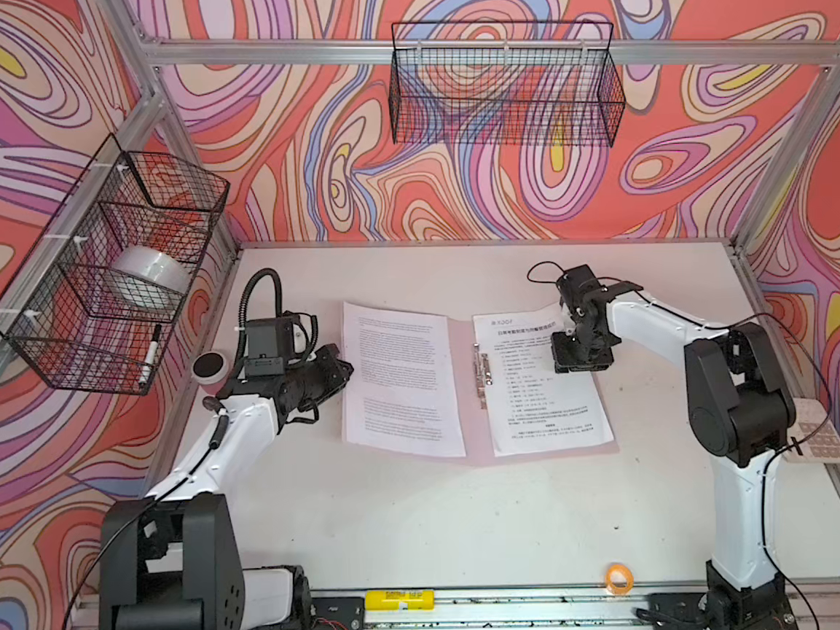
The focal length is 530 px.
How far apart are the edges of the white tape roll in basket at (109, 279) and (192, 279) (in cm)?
9.9
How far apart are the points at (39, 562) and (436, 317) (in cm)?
69.6
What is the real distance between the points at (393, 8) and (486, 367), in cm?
64.9
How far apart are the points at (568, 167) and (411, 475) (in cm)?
70.0
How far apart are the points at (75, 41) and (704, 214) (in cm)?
123.3
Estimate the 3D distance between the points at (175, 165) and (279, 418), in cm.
46.4
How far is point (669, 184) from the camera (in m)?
1.182
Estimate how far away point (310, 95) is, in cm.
100.5
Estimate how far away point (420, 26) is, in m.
0.919
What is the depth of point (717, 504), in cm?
64.3
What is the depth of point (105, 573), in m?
0.417
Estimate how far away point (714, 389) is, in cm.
56.3
